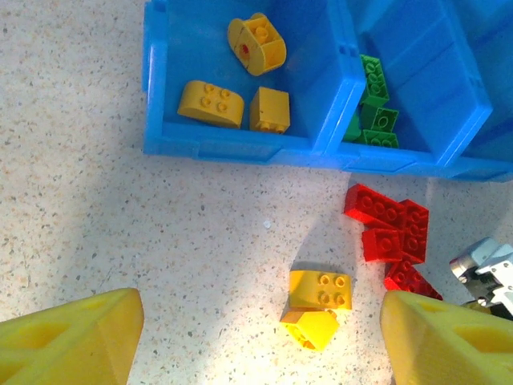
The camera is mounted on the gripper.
Prompt: How far must the jaws travel forward to reach the level of the tray located at (232,148)?
Response: Estimated 7 inches.

Prompt: teleop check: sideways distance from claw to the tray located at (232,148)?
Response: Estimate: 1 inch left.

